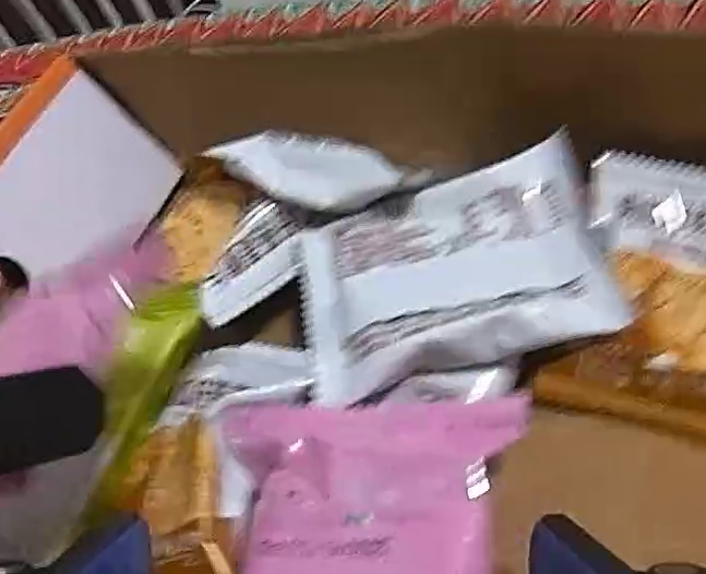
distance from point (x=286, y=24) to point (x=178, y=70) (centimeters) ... 4.6
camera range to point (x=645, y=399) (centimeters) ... 19.7
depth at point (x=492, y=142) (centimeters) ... 24.8
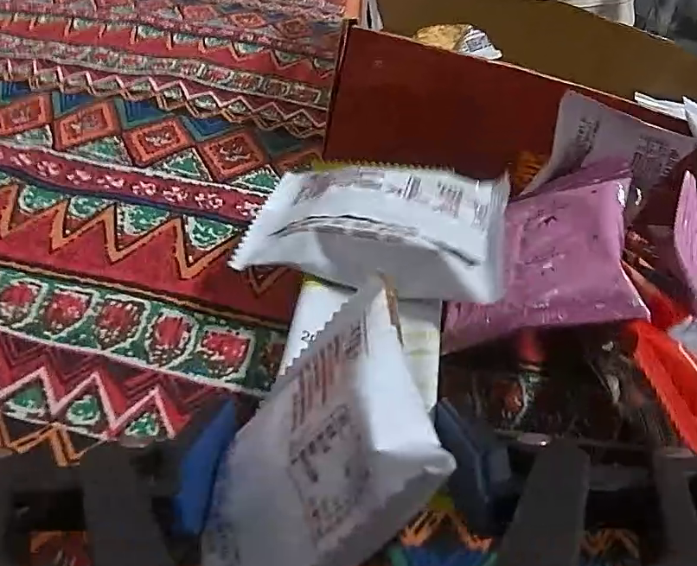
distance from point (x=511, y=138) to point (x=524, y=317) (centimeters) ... 12.5
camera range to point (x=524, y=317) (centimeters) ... 19.1
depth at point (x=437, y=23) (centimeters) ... 45.9
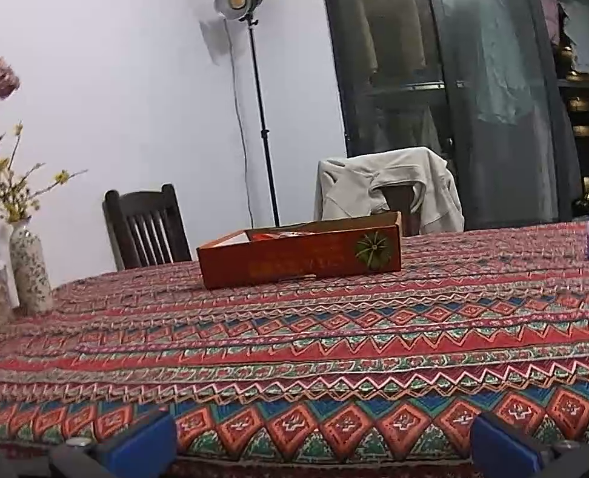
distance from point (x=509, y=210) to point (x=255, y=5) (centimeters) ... 178.9
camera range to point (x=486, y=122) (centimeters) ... 238.3
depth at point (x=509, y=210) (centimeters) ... 240.3
